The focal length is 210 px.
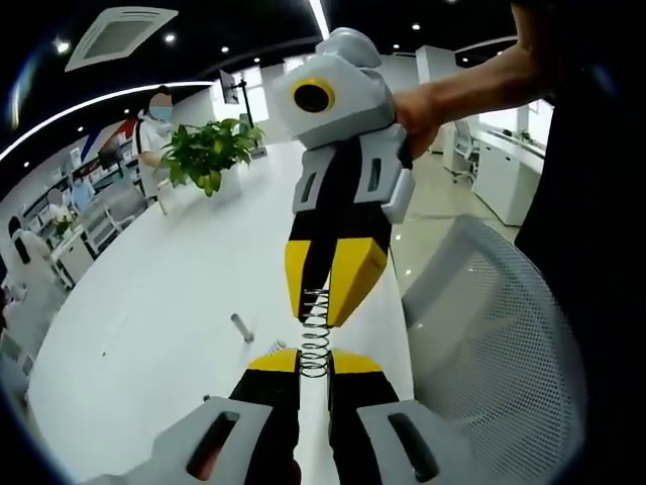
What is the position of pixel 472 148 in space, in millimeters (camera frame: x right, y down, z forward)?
(2009, -1352, 1983)

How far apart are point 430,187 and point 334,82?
2865 mm

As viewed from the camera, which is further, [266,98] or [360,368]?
[266,98]

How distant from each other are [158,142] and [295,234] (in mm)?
1556

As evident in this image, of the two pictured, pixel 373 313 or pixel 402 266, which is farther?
pixel 402 266

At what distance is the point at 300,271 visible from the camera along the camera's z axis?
0.12 metres

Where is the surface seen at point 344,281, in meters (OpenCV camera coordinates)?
(0.013, 0.014, 0.103)

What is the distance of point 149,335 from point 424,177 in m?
3.31

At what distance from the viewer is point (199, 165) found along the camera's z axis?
569mm

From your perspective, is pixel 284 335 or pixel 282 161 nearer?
pixel 284 335

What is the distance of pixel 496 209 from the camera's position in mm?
1733

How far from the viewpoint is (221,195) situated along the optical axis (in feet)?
2.28

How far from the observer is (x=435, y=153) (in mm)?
3786

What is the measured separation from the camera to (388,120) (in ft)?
0.38

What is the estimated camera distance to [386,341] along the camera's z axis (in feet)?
0.87

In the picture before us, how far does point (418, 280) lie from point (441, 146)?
4.72m

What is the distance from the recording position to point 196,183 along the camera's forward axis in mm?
592
